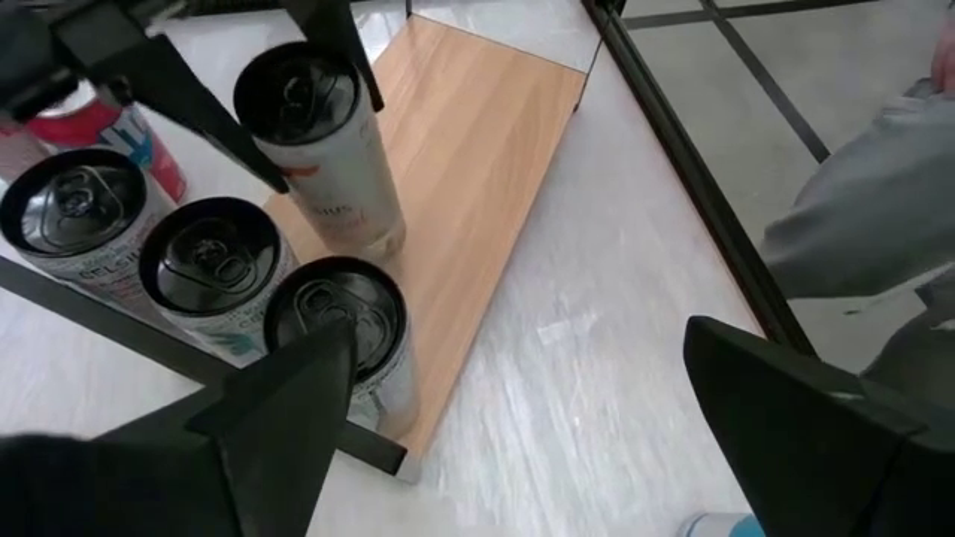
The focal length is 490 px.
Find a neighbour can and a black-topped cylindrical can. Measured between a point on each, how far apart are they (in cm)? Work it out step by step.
Neighbour can: at (339, 285), depth ≈ 19.5 cm
Black-topped cylindrical can: at (84, 206), depth ≈ 20.1 cm
Gap across the image ≈ 11.4 cm
Depth gap = 20.1 - 19.5 = 0.6 cm
Distance = √(gap across the image² + depth gap²) = √(11.4² + 0.6²) = 11.4 cm
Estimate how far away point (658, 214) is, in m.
0.47
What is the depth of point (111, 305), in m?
0.21
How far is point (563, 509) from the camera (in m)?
0.34
